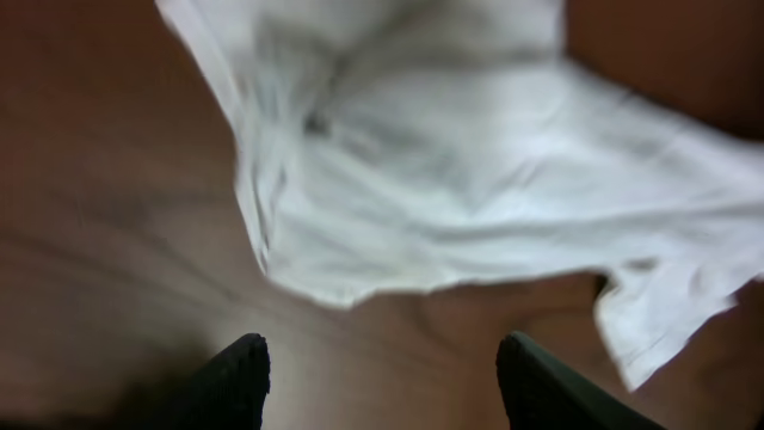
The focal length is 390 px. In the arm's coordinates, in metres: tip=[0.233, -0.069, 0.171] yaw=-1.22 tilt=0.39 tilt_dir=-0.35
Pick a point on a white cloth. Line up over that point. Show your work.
White cloth: at (451, 163)
Going straight down, the gripper lands at: (316, 222)
Error right in the image ~ 0.098 m
Error up in the image ~ 0.042 m
Image right, in the arm's axes = (cos(yaw), sin(yaw)) = (cos(-1.22), sin(-1.22)) = (0.344, -0.939)
Image up, in the arm's axes = (-sin(yaw), cos(yaw)) = (0.939, 0.344)
Move = error right * image right + error up * image up = 0.098 * (0.344, -0.939) + 0.042 * (0.939, 0.344) = (0.073, -0.078) m
Target = tip + move = (0.233, -0.069) + (0.073, -0.078) = (0.306, -0.147) m
Length of the move = sqrt(0.073**2 + (-0.078)**2) = 0.107 m
Lined up before the move (within 0.02 m)? 0.107 >= 0.02, so no
